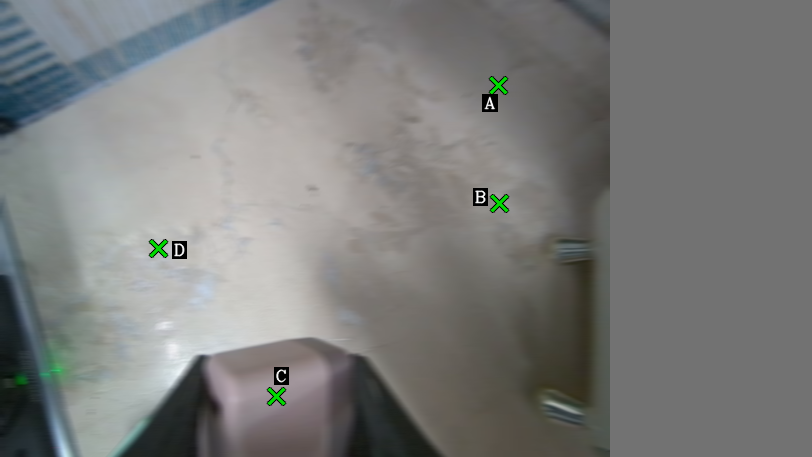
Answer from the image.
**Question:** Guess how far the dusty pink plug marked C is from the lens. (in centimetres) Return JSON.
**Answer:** {"result_cm": 8.0}

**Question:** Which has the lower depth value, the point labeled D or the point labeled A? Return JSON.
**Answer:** {"result": "point labeled D"}

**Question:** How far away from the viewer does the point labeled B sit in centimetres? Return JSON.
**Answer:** {"result_cm": 28.5}

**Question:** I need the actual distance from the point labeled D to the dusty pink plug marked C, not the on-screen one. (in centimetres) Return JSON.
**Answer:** {"result_cm": 21.8}

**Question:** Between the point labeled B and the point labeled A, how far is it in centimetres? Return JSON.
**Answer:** {"result_cm": 15.0}

